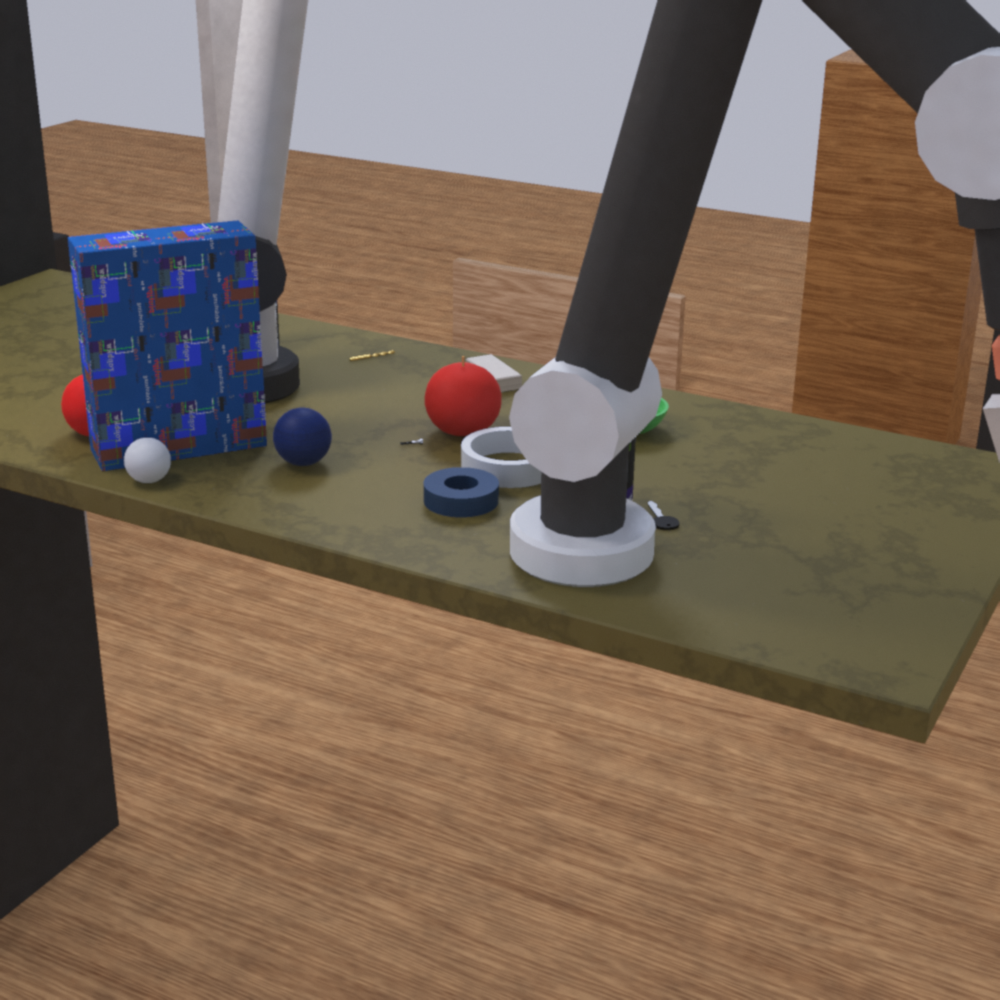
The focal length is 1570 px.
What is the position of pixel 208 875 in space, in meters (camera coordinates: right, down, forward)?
(-0.446, 0.574, 2.396)

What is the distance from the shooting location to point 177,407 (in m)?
1.512

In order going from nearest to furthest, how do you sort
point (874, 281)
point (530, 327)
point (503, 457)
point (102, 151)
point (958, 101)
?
point (958, 101) → point (503, 457) → point (874, 281) → point (530, 327) → point (102, 151)

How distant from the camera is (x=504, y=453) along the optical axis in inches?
61.34

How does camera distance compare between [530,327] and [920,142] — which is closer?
[920,142]

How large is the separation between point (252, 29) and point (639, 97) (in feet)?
1.780

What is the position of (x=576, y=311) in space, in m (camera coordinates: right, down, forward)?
(0.061, -0.149, 1.240)

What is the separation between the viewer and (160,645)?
118.82 inches

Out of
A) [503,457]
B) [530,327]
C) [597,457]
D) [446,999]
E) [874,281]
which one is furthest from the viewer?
[530,327]

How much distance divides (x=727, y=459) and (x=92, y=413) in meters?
0.619

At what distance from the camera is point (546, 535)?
4.312 ft

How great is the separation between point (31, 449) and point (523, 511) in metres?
0.527

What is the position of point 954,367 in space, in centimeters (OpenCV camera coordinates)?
(108.8, -31.7, 375.1)

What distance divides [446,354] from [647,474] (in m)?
0.392

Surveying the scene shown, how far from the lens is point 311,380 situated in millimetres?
1736

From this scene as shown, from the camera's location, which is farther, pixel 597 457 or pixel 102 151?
pixel 102 151

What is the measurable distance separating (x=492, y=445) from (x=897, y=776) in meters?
1.395

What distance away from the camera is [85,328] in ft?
4.767

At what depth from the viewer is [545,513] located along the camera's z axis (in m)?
1.324

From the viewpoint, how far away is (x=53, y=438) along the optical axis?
1.579 m

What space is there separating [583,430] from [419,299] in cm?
379.8

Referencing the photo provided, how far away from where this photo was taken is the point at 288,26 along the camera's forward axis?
1536mm

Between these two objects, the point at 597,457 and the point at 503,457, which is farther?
the point at 503,457
